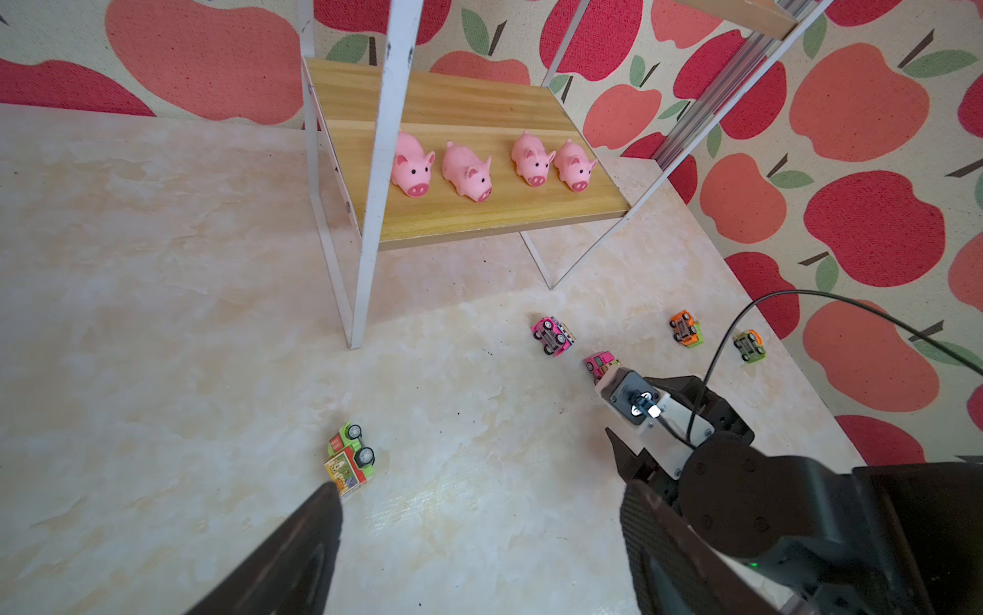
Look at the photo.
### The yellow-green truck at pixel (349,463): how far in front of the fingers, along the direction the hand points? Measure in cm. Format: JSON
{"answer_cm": 13.7}

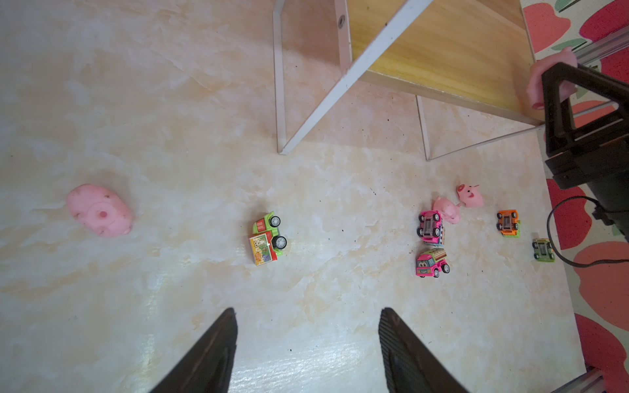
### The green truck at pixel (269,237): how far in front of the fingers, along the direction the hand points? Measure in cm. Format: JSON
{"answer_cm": 12.9}

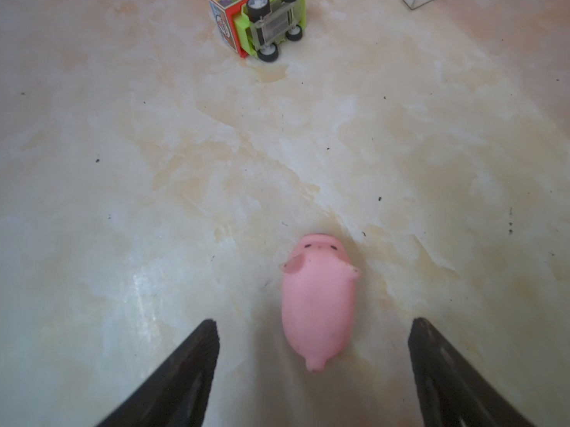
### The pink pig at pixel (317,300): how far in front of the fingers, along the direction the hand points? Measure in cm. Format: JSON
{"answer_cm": 0.9}

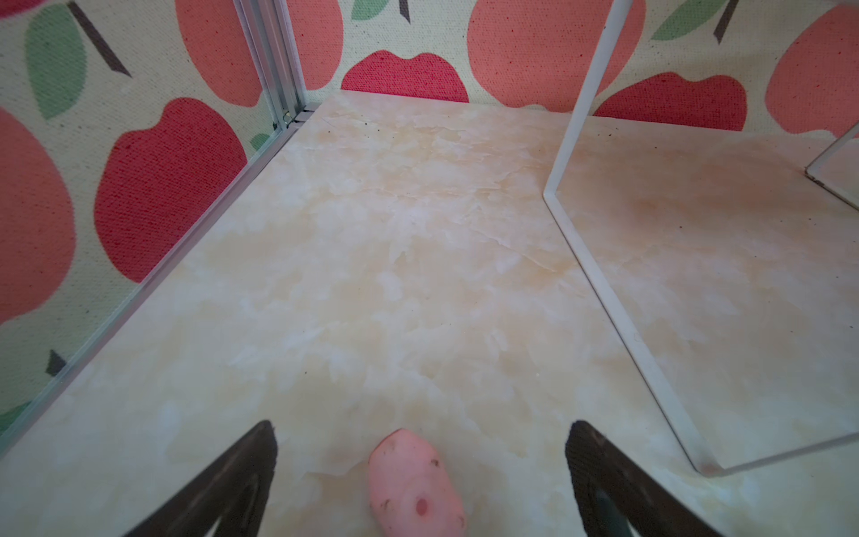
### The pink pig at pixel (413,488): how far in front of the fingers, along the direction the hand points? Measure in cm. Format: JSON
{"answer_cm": 0.6}

